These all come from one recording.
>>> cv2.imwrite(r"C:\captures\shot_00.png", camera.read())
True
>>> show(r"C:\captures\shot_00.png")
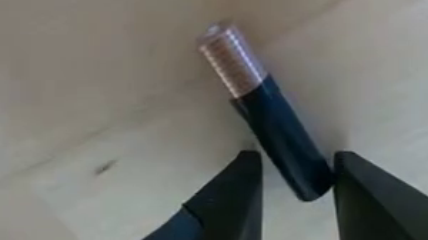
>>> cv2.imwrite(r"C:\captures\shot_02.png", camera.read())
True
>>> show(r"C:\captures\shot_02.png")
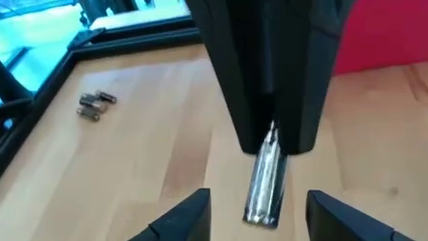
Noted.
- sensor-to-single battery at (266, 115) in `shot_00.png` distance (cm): 10
